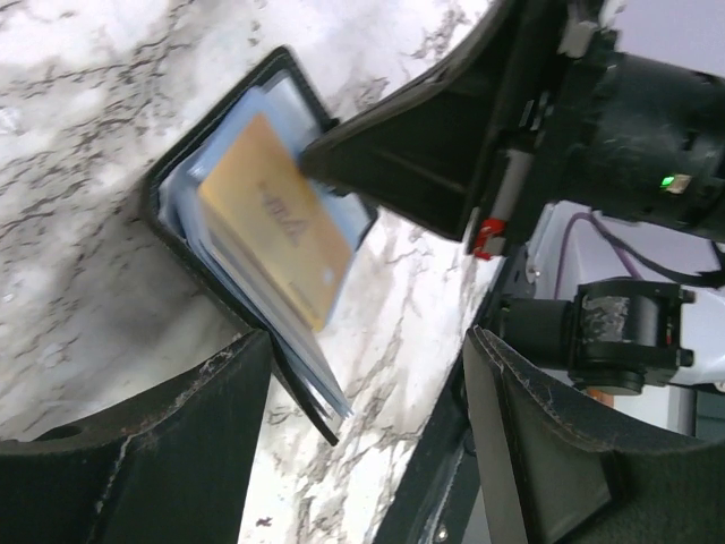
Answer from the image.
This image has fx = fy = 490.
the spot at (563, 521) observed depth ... 6.6 cm
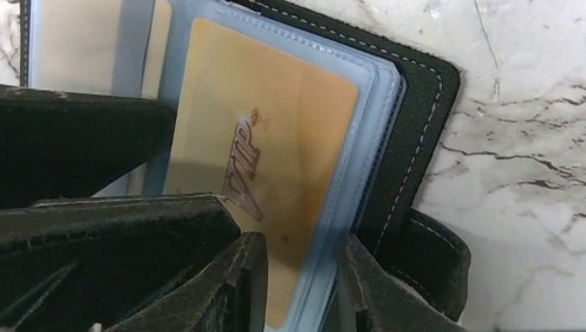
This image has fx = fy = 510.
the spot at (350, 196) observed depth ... 14.2 cm
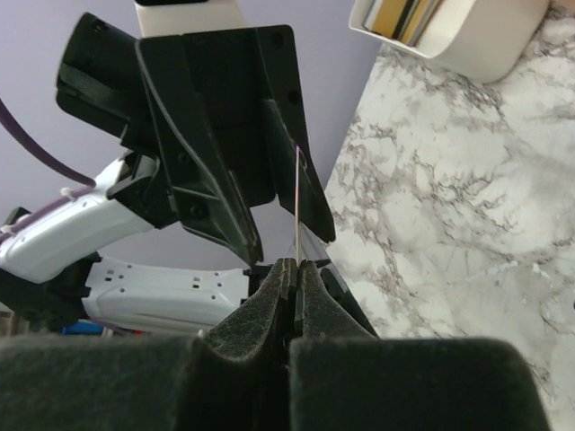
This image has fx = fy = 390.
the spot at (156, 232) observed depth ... 78.0 cm
